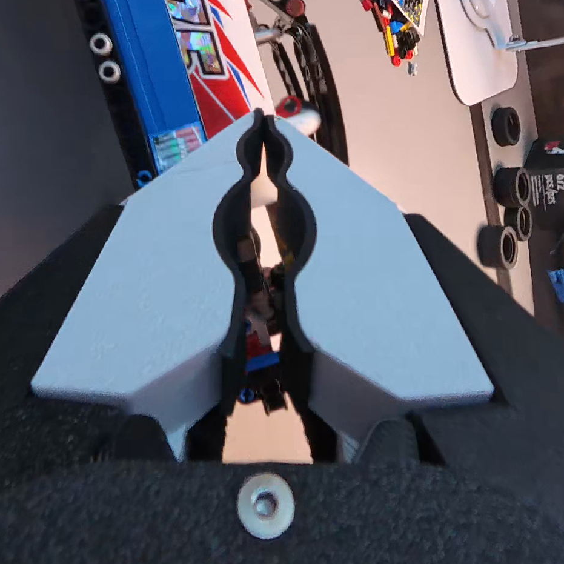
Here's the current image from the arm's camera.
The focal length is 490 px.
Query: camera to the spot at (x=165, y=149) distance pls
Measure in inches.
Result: 5.4 in
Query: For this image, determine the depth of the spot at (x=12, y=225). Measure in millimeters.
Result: 197 mm
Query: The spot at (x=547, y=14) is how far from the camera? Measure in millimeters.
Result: 2512 mm
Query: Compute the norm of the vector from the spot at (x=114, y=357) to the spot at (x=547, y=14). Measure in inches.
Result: 128.0 in
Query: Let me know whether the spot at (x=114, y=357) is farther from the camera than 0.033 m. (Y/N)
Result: Y
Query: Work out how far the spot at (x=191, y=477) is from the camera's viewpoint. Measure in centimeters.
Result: 5.8 cm
